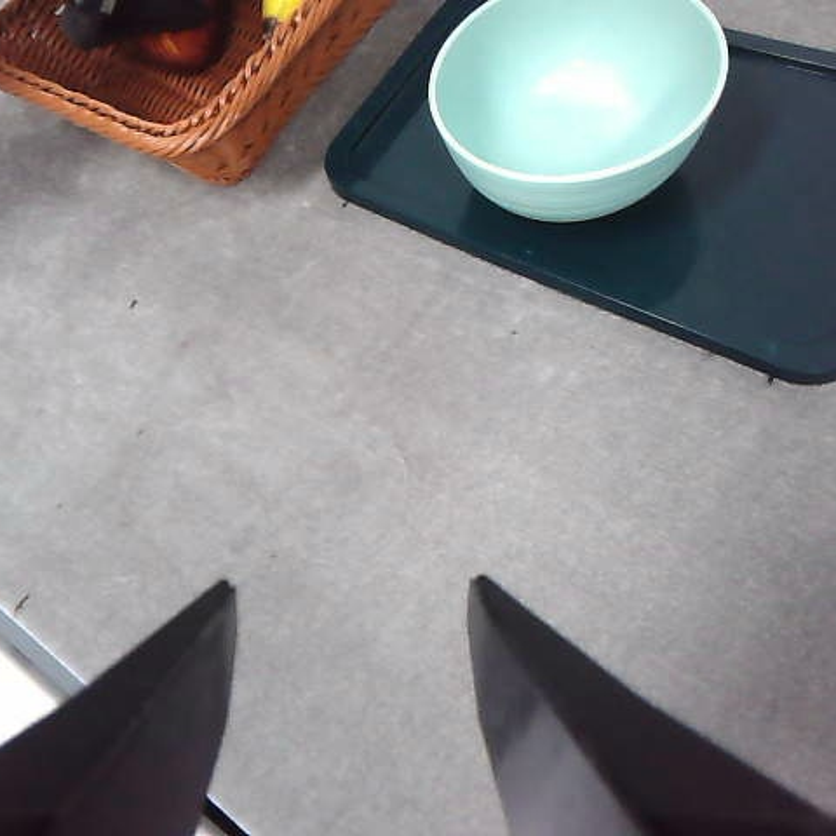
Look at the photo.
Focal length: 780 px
> From the TCP, which is closer: the tray seen at (755, 260) or the teal bowl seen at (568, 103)?
the tray
